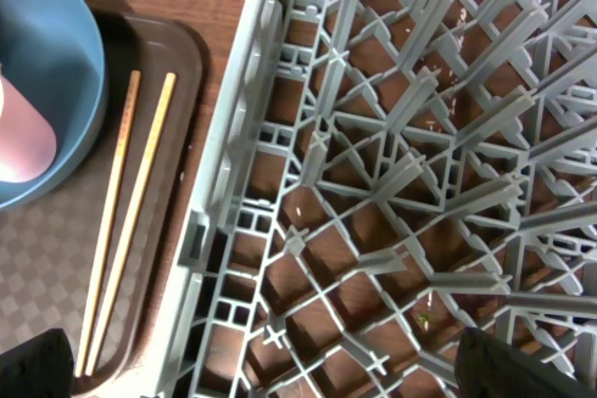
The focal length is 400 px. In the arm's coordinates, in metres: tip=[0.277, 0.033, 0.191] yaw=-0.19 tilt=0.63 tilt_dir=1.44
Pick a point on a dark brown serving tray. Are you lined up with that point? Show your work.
Dark brown serving tray: pixel (9, 292)
Spot straight below the gripper: (269, 320)
Offset right in the image ≈ -0.200 m
Offset up in the image ≈ 0.018 m
Image right, in the arm's axes = (cos(yaw), sin(yaw)) = (cos(-0.19), sin(-0.19)) = (0.982, -0.189)
Image up, in the arm's axes = (-sin(yaw), cos(yaw)) = (0.189, 0.982)
Move = offset right × image right + offset up × image up = -0.200 × (0.982, -0.189) + 0.018 × (0.189, 0.982) = (-0.193, 0.055) m
Goal = tip + move = (0.277, 0.033) + (-0.193, 0.055) = (0.084, 0.088) m
Distance to move = √((-0.193)² + 0.055²) = 0.201 m
Lined up (within 0.02 m)? 0.201 ≥ 0.02, so no
